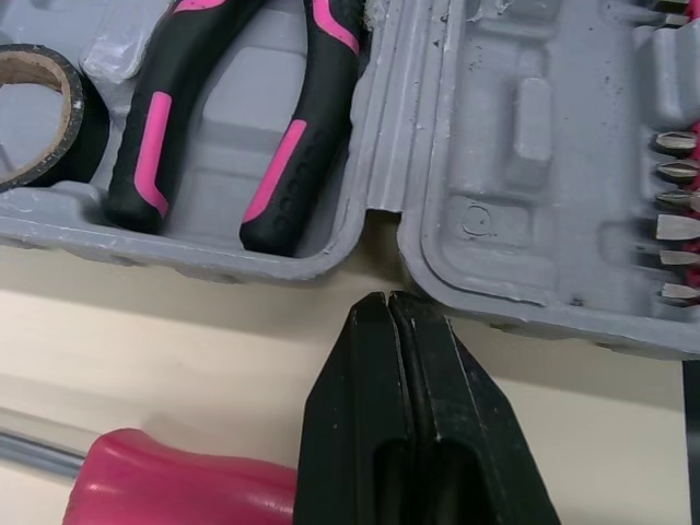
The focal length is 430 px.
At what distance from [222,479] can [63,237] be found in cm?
5.8

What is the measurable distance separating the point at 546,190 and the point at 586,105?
2.7 centimetres

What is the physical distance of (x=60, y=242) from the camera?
0.289 feet

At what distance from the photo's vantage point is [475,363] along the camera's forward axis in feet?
0.242

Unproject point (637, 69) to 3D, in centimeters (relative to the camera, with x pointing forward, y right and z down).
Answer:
(11.2, 7.6, -5.2)

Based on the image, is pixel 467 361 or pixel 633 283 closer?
pixel 467 361

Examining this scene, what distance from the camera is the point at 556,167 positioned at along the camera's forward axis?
0.107 metres

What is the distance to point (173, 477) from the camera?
82mm

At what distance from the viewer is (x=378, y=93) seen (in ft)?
0.326

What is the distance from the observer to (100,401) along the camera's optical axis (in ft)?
0.318

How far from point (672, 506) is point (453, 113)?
3.94 inches

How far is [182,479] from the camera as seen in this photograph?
8.1 centimetres

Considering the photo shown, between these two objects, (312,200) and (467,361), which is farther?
(312,200)

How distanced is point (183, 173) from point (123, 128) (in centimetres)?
2.1

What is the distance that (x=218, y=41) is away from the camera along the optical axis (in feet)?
0.362

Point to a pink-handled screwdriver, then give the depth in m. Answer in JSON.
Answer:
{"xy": [187, 481], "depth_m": 0.081}

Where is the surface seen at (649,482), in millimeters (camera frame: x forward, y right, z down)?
(94, 66, 49)
